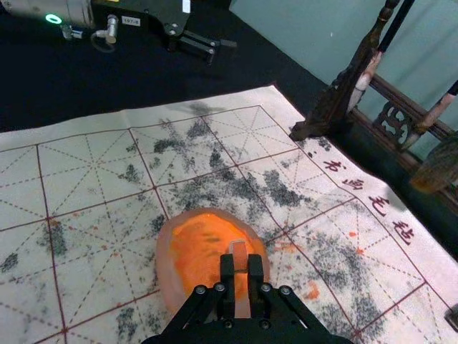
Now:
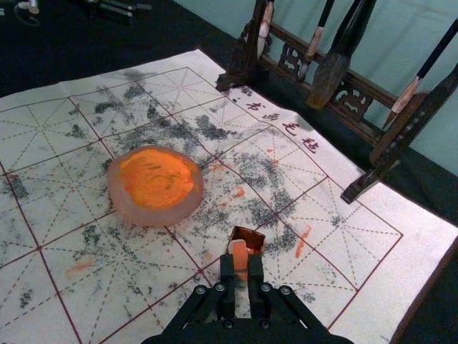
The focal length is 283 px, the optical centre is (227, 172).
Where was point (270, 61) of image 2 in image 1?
[363, 118]
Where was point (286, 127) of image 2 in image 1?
[373, 202]
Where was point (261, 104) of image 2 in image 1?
[341, 164]
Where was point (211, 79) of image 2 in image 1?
[285, 124]
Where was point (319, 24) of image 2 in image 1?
[450, 91]
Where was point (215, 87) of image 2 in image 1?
[289, 135]
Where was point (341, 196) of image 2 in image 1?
[446, 318]
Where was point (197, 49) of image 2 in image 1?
[272, 85]
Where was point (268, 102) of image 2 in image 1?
[350, 163]
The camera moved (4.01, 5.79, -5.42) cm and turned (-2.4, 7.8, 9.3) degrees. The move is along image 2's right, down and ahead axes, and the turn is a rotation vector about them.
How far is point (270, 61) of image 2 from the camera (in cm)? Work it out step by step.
Same point in image 1: (363, 118)
Lens distortion: small
Without the rotation = (363, 118) rotated by (2.4, -7.8, -9.3) degrees = (309, 91)
Shift in x = 309 - 270 = 39 px
Pixels from centre = 309 - 227 = 82 px
Depth = (focal length × move right - pixels from centre × move ahead) / shift = (283 × 4.01 - 82 × (-5.42)) / 39 = (1134.83 - (-444.44)) / 39 = 1579.27 / 39 = 40.5 cm
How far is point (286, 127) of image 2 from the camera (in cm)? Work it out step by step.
Same point in image 1: (373, 202)
Lens distortion: small
Without the rotation = (373, 202) rotated by (2.4, -7.8, -9.3) degrees = (329, 169)
Shift in x = 329 - 286 = 43 px
Pixels from centre = 329 - 227 = 102 px
Depth = (focal length × move right - pixels from centre × move ahead) / shift = (283 × 4.01 - 102 × (-5.42)) / 43 = (1134.83 - (-552.84)) / 43 = 1687.67 / 43 = 39.2 cm
